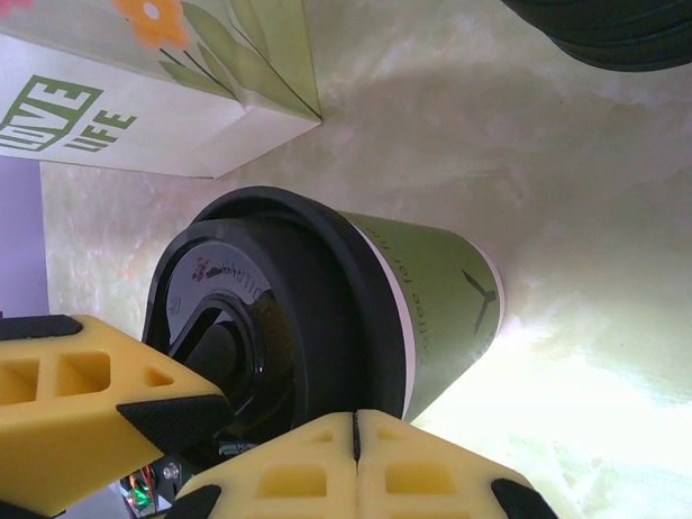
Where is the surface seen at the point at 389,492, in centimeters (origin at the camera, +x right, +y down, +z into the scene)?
(0.6, 3.3, 6.2)

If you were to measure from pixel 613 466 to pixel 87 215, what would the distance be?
510 mm

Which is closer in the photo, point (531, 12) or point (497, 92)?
point (531, 12)

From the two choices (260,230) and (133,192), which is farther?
(133,192)

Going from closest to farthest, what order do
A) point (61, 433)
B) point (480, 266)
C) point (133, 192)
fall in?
1. point (61, 433)
2. point (480, 266)
3. point (133, 192)

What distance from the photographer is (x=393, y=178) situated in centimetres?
21.9

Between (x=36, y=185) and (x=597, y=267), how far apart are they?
2.288 ft

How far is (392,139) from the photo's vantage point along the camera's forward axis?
0.714 feet

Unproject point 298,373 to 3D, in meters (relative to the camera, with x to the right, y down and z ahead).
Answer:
(-0.010, 0.023, 0.089)

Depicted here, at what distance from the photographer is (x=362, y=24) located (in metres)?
0.23

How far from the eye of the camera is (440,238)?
0.489 ft

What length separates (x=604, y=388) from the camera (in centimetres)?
16.4

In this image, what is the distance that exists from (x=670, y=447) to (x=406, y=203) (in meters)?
0.14

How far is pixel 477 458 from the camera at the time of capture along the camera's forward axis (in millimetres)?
69

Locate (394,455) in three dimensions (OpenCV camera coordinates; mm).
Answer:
(8, 32, 71)

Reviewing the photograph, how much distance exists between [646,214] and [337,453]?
0.468 feet

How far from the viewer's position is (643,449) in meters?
0.16

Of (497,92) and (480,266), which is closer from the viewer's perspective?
(480,266)

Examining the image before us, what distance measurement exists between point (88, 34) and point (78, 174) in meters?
0.39

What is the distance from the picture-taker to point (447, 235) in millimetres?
160

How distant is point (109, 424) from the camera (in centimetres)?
8.8

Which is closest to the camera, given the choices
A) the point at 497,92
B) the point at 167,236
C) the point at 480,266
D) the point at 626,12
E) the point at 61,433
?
the point at 61,433

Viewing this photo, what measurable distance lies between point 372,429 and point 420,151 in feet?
0.51
